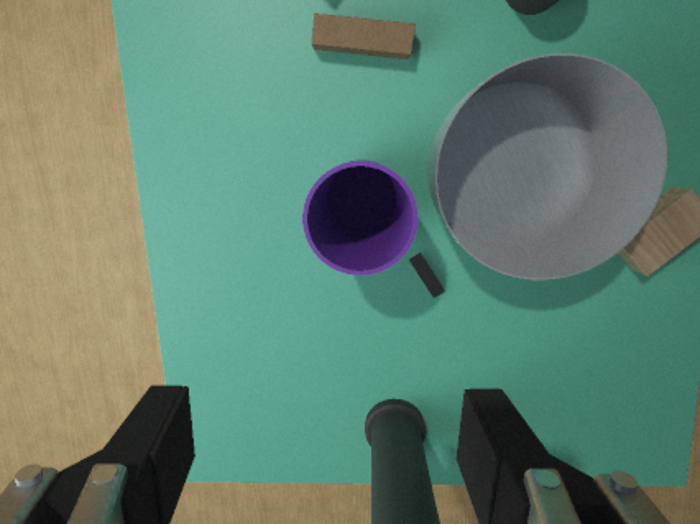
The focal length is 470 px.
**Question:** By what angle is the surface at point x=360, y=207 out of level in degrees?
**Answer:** 0

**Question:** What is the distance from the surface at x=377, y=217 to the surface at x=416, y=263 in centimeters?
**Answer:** 8.4

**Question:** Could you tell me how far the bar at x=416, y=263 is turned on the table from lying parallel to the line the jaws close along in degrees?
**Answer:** 56

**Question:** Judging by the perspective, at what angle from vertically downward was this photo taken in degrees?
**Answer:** 14

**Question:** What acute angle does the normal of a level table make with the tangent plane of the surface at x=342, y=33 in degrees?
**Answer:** 90

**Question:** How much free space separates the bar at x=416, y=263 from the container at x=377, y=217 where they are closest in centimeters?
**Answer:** 5.5

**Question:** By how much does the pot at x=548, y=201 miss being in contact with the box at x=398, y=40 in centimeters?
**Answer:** 8.1

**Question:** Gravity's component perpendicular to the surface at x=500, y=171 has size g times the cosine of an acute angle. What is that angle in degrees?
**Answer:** 0

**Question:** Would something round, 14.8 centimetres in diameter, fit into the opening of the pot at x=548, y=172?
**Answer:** Yes.

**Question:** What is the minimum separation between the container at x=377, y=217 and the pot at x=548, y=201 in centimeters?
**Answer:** 2.7

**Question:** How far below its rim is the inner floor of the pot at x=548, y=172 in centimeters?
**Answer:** 12.8

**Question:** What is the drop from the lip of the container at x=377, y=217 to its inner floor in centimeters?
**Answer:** 18.7

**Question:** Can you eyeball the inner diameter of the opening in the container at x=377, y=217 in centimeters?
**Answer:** 10.3

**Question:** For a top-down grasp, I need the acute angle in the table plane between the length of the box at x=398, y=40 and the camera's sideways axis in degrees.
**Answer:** 7

